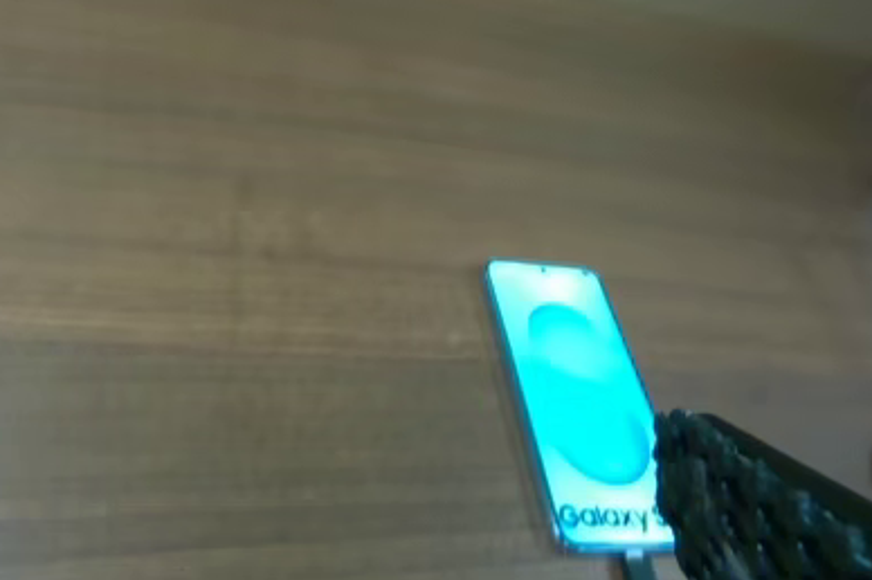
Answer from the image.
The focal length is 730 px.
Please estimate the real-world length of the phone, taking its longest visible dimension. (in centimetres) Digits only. 14.4
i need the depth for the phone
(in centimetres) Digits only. 35.9
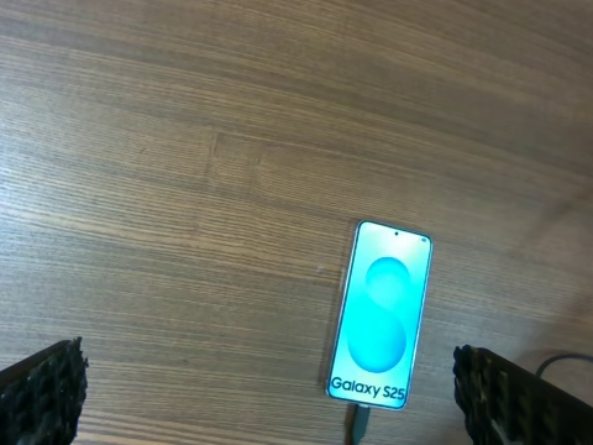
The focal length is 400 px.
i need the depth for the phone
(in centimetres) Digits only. 32.4
